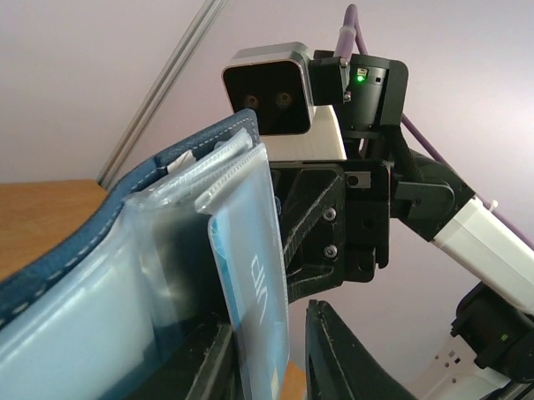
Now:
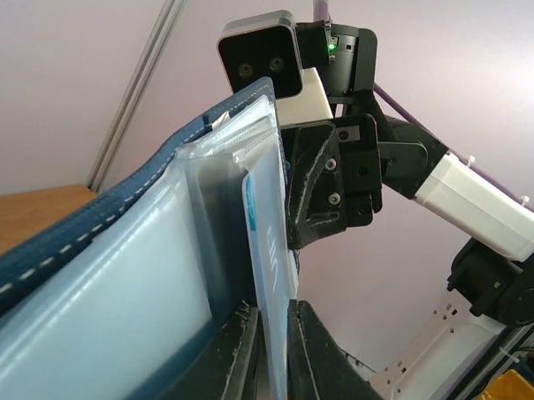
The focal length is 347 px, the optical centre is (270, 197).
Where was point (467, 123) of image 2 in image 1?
[490, 165]
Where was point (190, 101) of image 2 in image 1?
[212, 109]
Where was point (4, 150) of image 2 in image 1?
[22, 138]
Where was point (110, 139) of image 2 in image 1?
[127, 137]
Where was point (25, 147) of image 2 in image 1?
[42, 137]
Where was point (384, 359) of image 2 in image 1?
hidden
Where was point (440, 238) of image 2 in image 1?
[450, 279]
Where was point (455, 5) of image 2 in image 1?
[491, 47]
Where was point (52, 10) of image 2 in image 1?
[89, 6]
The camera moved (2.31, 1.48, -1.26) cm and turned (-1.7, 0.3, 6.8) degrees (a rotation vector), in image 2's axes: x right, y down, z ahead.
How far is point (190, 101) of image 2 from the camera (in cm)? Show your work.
In image 1: (212, 109)
Lens distortion: small
With the camera's turn undone = (212, 109) rotated by (1.7, -0.3, -6.8) degrees = (199, 106)
Shift in x = 199 − 190 = 9 px, too small to triangulate
Depth ≈ 81.3 cm
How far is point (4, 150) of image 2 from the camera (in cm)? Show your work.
In image 1: (22, 138)
Lens distortion: small
With the camera's turn undone = (22, 138) rotated by (1.7, -0.3, -6.8) degrees = (12, 157)
Shift in x = 12 − 4 = 8 px, too small to triangulate
Depth ≈ 63.2 cm
